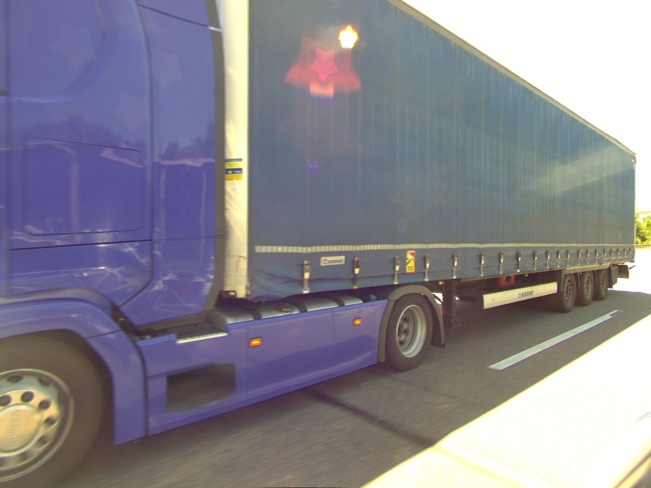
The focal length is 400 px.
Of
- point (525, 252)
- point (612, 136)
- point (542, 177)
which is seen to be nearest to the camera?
point (525, 252)

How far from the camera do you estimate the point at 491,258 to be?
5964 millimetres

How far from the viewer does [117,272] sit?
2.51 m

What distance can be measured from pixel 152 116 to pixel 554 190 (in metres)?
7.35

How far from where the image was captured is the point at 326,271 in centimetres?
370

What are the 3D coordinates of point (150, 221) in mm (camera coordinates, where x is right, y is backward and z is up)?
(-1172, -2635, 142)

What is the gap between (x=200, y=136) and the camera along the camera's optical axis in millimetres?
2874

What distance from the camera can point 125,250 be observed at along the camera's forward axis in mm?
2538

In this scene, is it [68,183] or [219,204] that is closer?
[68,183]

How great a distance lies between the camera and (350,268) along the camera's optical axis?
12.8ft

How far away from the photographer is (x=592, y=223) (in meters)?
9.28

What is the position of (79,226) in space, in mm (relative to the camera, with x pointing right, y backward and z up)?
(-1479, -2352, 102)

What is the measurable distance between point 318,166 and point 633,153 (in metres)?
12.2

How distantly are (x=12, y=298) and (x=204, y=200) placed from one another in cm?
129

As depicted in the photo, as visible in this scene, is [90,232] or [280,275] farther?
[280,275]

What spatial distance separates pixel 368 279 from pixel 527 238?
398 centimetres

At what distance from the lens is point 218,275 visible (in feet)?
9.77

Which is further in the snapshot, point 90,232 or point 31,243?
point 90,232

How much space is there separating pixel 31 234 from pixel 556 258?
26.7ft

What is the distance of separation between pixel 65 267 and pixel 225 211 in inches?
44.6

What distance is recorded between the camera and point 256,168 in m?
3.21

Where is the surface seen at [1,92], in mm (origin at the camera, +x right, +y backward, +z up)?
(-1686, -1998, 760)

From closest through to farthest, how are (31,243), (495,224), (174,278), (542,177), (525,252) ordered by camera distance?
(31,243)
(174,278)
(495,224)
(525,252)
(542,177)
